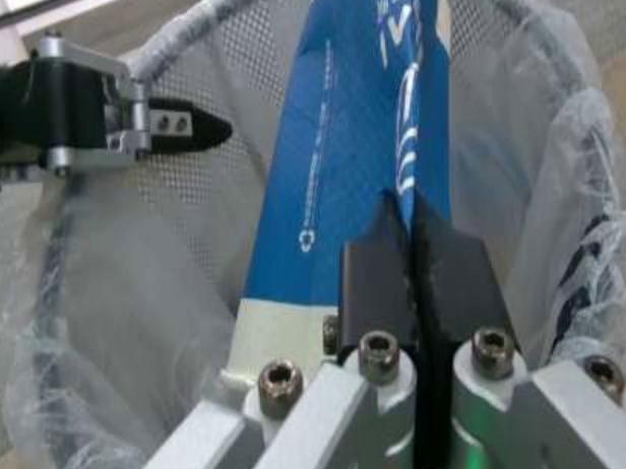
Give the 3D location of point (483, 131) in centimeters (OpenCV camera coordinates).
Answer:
(9.0, -4.0, 25.1)

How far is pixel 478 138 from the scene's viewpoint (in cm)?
25.5

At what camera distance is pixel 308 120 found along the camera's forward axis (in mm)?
165

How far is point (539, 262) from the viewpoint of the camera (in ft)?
0.699

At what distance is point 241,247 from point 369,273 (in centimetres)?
20.2

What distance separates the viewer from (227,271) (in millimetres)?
295

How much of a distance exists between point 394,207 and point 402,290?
0.026 m

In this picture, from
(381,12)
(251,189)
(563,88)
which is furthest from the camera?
(251,189)

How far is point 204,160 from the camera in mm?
278

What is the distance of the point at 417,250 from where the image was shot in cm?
11.2

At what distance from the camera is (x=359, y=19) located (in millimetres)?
155

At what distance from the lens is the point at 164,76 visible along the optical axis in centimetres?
26.1

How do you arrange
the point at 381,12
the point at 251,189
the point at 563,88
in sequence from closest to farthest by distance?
the point at 381,12 → the point at 563,88 → the point at 251,189

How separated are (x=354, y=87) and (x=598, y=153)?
102mm

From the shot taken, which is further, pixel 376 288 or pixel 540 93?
pixel 540 93

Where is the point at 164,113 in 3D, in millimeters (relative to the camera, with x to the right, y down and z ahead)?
(-73, -45, 253)

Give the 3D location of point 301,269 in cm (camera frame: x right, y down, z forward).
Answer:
(-0.3, 0.8, 15.4)

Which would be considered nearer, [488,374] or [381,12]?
[488,374]

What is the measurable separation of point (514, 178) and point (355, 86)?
0.406 feet

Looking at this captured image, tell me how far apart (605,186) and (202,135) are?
195 mm

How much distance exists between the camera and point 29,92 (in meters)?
0.214

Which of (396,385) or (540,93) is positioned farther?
(540,93)

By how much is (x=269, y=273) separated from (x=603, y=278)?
11.5 cm
